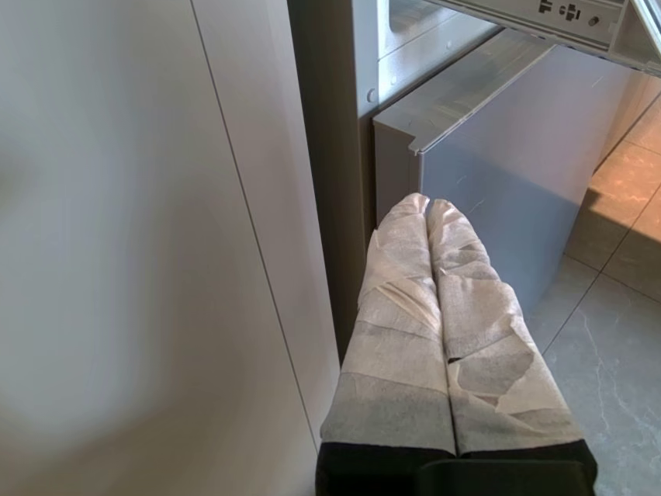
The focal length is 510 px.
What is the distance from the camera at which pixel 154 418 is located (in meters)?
0.425

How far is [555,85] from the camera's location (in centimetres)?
52.1

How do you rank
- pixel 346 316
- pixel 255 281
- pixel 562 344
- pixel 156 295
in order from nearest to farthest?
pixel 156 295 → pixel 255 281 → pixel 346 316 → pixel 562 344

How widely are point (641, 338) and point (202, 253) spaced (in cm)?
109.8

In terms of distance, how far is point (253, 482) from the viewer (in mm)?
635

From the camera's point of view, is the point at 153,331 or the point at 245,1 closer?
the point at 245,1

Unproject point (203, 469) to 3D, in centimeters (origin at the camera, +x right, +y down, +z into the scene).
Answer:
(-12.5, 22.1, 52.5)

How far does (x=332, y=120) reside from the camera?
1.355 ft

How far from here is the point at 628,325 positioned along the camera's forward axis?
3.678ft

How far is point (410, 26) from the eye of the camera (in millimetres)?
402

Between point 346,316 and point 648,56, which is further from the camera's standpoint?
point 346,316

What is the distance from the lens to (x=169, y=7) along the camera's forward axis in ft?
0.863

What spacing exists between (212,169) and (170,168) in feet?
0.102

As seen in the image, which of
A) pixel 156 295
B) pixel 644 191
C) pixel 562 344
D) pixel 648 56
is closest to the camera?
pixel 648 56

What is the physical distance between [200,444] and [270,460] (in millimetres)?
168

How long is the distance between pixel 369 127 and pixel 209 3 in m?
0.171

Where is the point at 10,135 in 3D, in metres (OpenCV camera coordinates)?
(-0.142, -0.051, 0.242)

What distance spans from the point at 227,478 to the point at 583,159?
27.65 inches

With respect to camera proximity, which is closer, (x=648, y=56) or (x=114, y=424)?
(x=648, y=56)

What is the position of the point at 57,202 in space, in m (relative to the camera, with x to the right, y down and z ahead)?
(-0.138, -0.023, 0.274)

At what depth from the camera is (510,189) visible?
1.884 ft

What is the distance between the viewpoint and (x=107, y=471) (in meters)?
0.413

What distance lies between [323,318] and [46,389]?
11.32 inches
